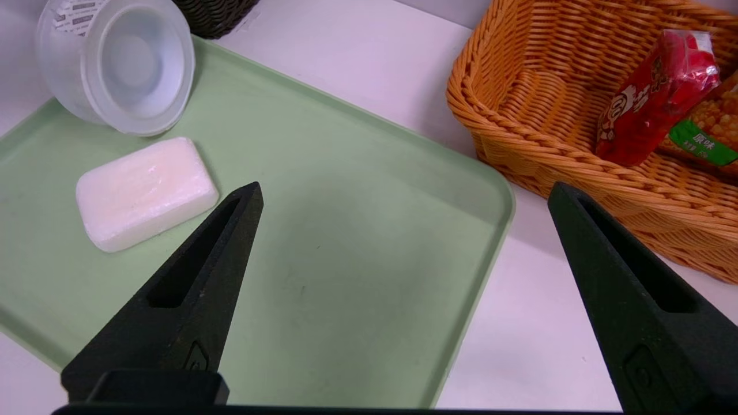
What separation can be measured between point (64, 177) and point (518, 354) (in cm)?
36.5

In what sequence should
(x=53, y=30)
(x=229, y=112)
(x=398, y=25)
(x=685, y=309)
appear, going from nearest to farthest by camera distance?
1. (x=685, y=309)
2. (x=53, y=30)
3. (x=229, y=112)
4. (x=398, y=25)

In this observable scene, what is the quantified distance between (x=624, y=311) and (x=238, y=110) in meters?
0.323

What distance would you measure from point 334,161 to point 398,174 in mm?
54

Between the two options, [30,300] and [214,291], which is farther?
[30,300]

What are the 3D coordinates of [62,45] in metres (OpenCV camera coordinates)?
(-0.196, -0.104, 0.234)

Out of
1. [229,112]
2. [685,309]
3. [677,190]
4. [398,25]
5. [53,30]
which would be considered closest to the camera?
[685,309]

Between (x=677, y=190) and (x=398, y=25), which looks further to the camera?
(x=398, y=25)

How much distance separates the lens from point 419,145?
1.035 ft

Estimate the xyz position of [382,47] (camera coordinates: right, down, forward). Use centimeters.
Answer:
(1.0, -16.3, 37.5)

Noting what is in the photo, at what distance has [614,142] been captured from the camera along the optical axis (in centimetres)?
28.4

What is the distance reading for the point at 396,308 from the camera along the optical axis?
25.6 centimetres

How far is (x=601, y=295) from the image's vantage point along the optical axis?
0.088 metres

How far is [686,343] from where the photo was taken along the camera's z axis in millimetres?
65

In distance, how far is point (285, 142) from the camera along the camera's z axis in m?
0.316

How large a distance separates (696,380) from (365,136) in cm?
28.2

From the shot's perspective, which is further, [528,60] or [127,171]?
[528,60]

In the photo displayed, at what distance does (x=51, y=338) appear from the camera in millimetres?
239

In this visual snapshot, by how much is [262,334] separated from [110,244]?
4.72 inches

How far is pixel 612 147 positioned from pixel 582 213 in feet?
0.768

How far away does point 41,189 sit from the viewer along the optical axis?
287mm

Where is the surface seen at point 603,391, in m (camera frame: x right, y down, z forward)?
(0.151, 0.119, 0.242)

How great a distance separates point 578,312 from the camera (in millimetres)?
265
